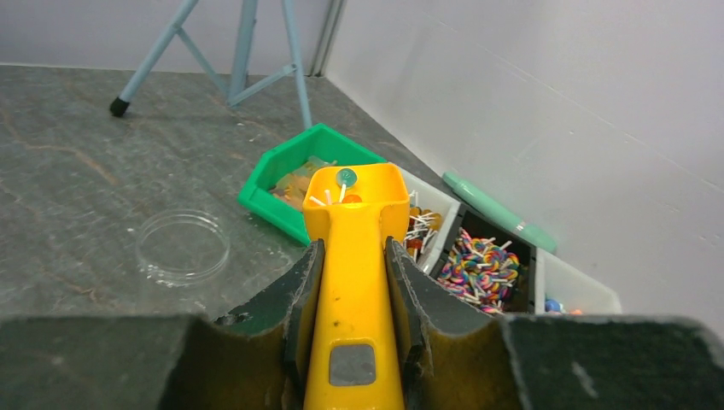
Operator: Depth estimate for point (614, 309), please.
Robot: 47.0 cm
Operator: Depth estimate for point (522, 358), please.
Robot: 3.5 cm
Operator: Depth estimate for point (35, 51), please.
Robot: 59.9 cm
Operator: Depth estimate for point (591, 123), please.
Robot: 56.4 cm
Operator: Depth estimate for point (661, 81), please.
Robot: 49.8 cm
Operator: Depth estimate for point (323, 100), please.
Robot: 82.0 cm
